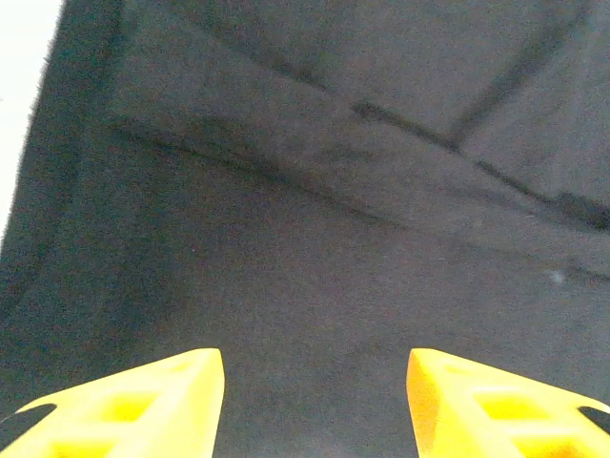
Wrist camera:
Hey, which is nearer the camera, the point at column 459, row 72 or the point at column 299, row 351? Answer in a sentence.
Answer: That would be the point at column 299, row 351.
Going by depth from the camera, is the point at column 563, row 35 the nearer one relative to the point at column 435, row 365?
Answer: no
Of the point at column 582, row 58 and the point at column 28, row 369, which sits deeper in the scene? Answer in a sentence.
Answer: The point at column 582, row 58 is deeper.
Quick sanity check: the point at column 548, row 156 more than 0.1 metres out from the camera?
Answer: yes
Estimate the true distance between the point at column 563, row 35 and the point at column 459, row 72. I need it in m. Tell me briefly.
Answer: Somewhere around 0.079 metres.
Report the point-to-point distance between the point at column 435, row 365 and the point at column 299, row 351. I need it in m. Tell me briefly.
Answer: Best guess: 0.082 metres.
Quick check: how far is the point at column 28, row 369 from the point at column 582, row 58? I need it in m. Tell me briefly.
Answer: approx 0.296 metres
